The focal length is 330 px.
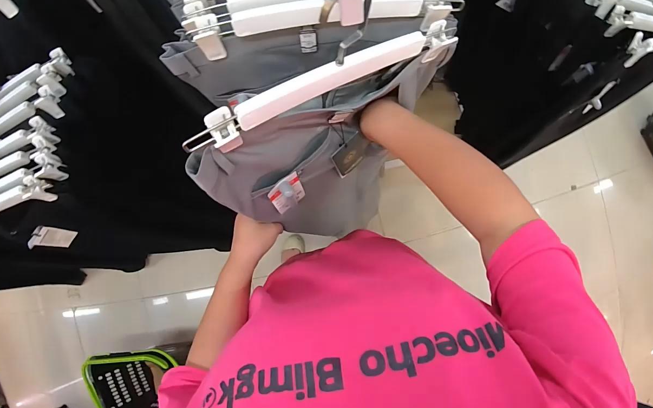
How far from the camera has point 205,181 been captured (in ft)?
0.974

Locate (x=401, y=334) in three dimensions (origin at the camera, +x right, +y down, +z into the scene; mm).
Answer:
(54, 97, 229)

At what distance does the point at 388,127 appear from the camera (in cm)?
39.9

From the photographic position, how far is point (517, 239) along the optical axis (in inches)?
10.60

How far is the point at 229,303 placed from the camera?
16.02 inches

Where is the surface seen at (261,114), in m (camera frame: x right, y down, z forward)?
(-0.055, -0.075, 0.270)

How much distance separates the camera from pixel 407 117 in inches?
15.26

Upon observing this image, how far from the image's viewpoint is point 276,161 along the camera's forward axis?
38.2 cm

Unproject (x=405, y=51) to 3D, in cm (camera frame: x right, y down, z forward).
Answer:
(7.7, -15.0, 29.8)

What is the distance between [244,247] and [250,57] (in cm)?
24.9

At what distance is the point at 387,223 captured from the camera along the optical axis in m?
1.381

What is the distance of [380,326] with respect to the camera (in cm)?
24.0

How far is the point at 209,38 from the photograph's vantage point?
0.299 metres
